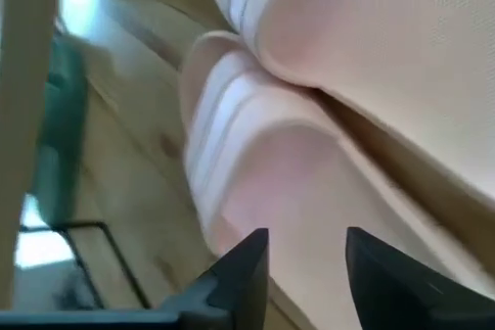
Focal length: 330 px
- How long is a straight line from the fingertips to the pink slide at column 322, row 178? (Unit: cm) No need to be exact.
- 8 cm.
